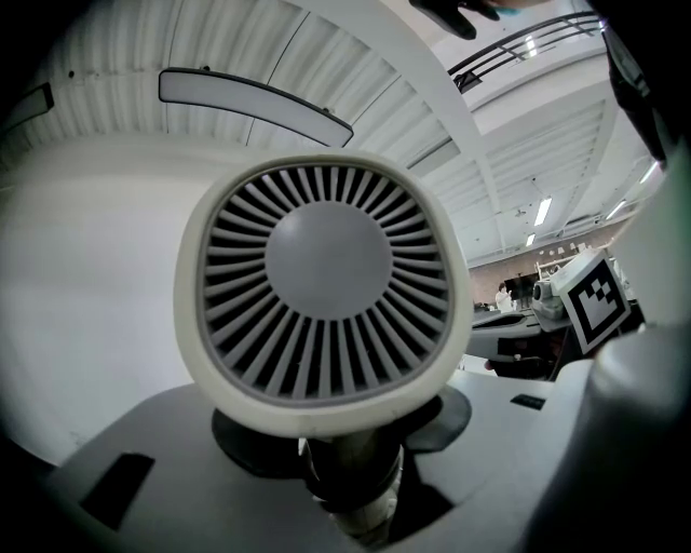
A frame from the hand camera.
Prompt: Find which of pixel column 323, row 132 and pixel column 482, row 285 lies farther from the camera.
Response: pixel column 482, row 285

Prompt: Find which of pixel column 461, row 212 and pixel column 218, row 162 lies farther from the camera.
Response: pixel column 461, row 212

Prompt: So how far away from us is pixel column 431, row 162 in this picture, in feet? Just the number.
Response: 4.1

